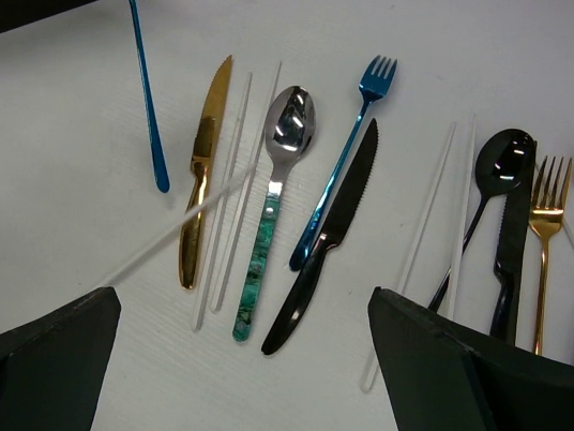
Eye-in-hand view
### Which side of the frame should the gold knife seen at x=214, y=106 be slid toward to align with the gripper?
Right

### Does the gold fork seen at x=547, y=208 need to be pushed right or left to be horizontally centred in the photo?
Left

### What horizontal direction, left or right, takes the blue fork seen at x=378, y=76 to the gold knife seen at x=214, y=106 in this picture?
Left

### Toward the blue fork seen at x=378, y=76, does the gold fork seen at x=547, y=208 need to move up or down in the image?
Up

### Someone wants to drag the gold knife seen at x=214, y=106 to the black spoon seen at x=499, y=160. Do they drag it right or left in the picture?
Right

